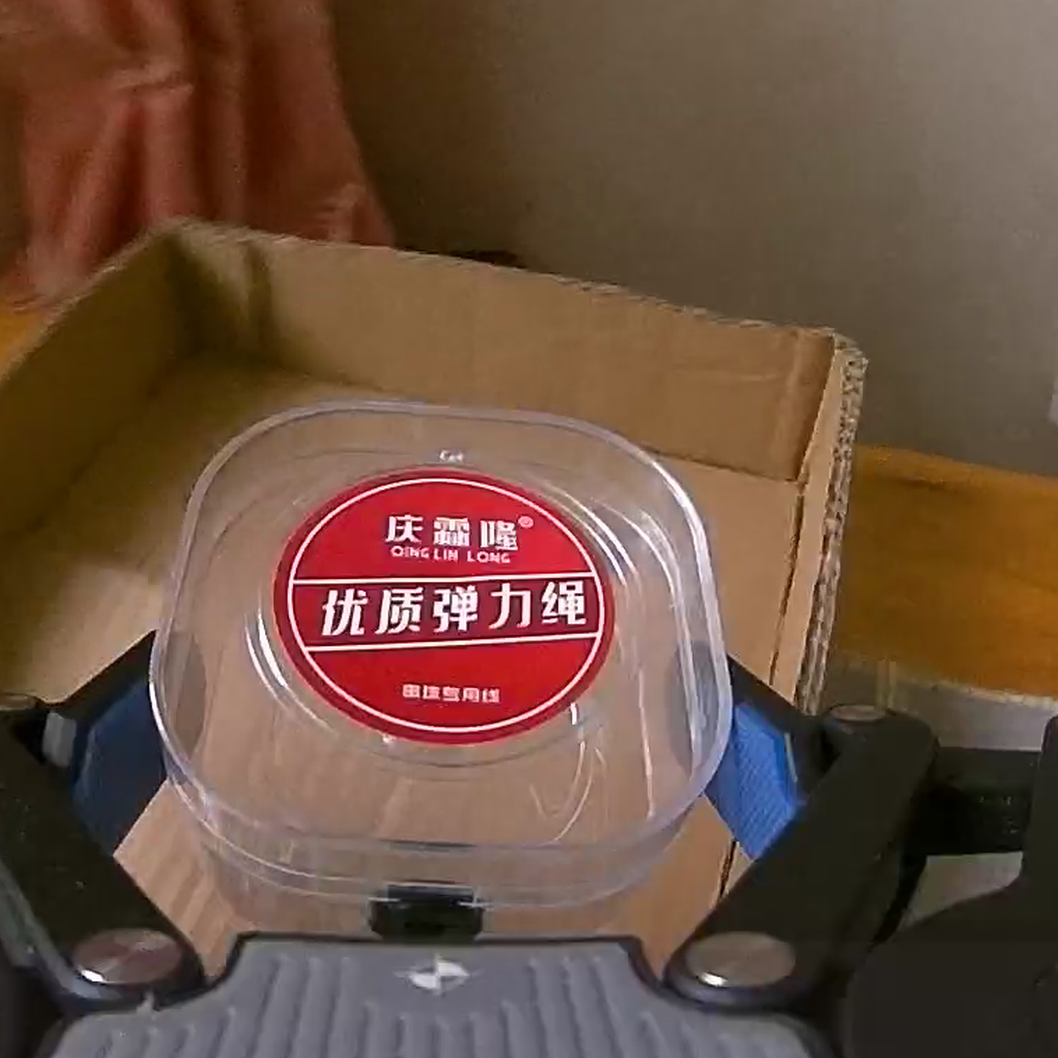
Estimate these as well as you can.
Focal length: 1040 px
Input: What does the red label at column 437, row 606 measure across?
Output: 4.0 centimeters
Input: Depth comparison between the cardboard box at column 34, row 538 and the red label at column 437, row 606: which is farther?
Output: the cardboard box
